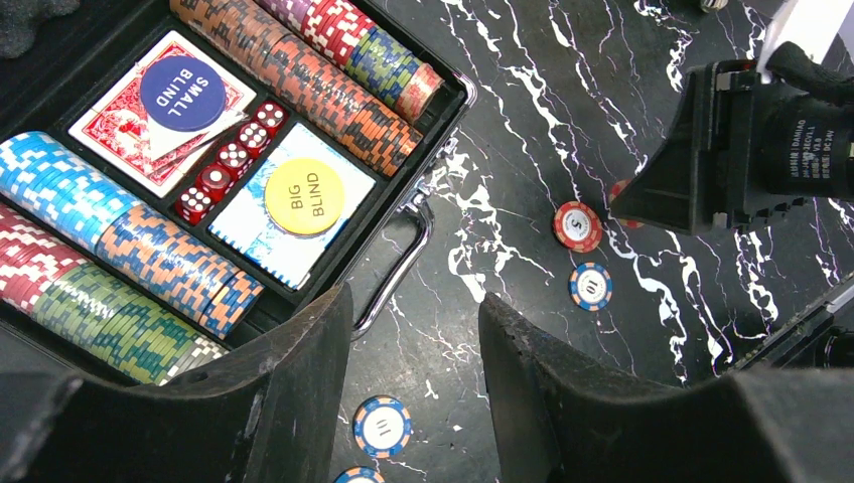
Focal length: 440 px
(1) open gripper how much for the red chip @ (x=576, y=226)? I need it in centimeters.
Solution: The red chip @ (x=576, y=226): about 4.6 centimeters.
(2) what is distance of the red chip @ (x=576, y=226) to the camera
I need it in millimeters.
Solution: It's about 361 millimeters away.
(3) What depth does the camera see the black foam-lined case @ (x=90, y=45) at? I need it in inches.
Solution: About 9.8 inches.
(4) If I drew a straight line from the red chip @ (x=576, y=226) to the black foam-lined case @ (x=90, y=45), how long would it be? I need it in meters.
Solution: 0.355 meters or so.
